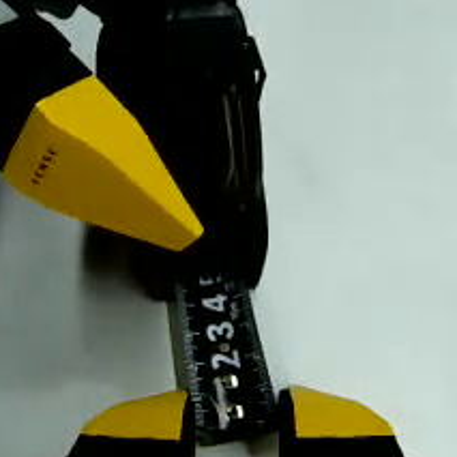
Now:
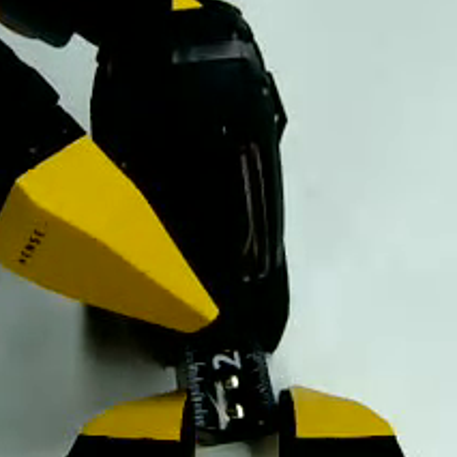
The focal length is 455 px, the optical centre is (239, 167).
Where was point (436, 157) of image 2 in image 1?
[416, 127]
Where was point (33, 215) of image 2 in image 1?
[48, 134]
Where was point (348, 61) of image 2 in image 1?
[335, 41]
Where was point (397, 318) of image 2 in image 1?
[378, 268]
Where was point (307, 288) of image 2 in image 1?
[293, 239]
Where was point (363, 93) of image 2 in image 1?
[348, 69]
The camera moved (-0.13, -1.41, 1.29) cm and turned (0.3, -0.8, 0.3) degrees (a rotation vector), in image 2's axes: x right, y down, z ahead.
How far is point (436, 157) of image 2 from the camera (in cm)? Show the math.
Same point in image 1: (416, 127)
Lens distortion: too large to triangulate
Estimated depth ≈ 19.1 cm
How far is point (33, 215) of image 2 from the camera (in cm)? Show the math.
Same point in image 1: (48, 134)
Lens distortion: too large to triangulate
Estimated depth ≈ 7.5 cm
